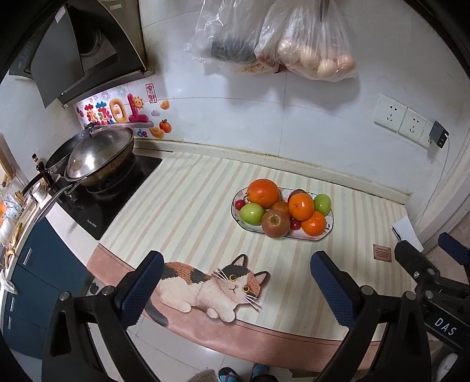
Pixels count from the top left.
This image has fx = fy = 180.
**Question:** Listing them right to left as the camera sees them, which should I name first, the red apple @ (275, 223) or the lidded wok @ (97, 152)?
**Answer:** The red apple

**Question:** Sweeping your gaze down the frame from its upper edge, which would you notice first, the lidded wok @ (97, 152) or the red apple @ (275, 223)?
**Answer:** The lidded wok

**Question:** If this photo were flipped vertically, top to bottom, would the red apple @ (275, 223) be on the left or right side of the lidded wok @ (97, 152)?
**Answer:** Right

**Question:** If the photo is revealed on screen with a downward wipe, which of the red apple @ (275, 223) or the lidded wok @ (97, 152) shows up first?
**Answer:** The lidded wok

